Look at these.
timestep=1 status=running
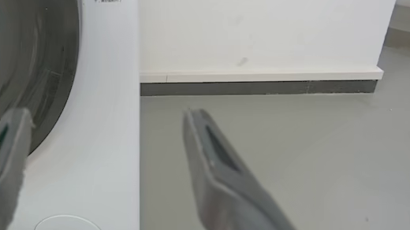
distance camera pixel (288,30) 111.9 centimeters or so.
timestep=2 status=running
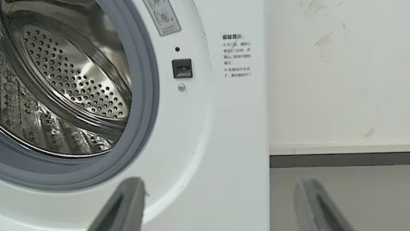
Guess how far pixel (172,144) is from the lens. About 50.0 centimeters from the camera.
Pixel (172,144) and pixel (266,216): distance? About 16.0 centimeters, straight-line.
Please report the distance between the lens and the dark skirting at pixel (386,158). It's about 108.9 centimeters away.
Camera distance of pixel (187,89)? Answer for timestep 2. Pixel (187,89) sits about 46.5 centimeters away.
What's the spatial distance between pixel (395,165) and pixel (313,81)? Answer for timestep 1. It's about 31.5 centimeters.
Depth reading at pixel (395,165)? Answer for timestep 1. Roughly 99.8 centimeters.
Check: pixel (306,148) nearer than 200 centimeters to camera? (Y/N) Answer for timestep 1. Y
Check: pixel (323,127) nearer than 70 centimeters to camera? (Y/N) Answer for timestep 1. N
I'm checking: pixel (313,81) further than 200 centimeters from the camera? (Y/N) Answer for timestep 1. N
